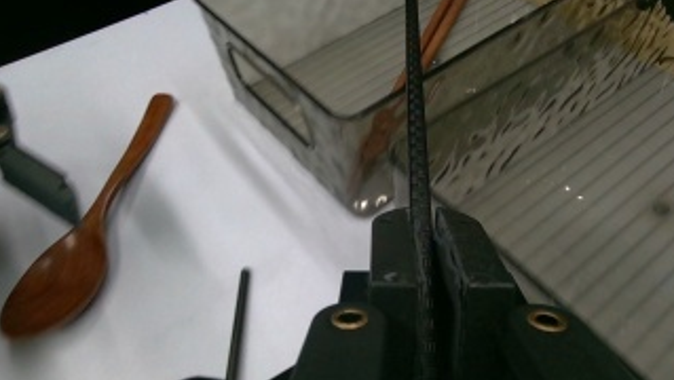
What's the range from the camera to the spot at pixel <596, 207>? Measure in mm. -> 240 millimetres.
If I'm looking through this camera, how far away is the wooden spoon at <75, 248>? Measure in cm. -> 25.8 centimetres.
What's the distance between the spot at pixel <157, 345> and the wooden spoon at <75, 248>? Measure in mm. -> 77 millimetres.
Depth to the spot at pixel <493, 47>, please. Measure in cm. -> 22.9 centimetres.
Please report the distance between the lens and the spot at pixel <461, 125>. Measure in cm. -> 20.6 centimetres.
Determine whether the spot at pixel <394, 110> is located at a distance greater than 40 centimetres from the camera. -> No.
